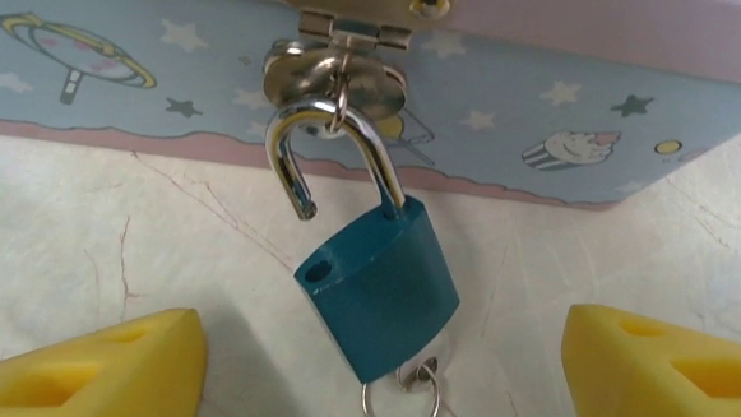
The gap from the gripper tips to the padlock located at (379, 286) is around 0.017m.
